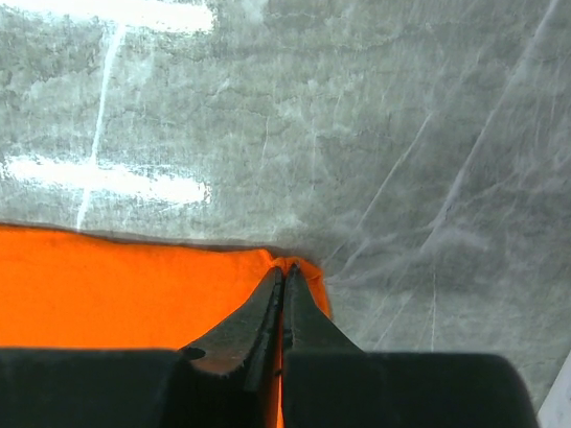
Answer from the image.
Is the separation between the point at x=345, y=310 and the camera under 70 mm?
No.
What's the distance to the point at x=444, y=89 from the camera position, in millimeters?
122 mm.
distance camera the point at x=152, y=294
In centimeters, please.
16.1 cm.
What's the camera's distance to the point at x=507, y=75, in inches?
4.7 in.
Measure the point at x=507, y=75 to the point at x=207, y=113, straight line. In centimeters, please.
9.1 cm.
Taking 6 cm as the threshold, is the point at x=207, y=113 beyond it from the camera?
Yes.
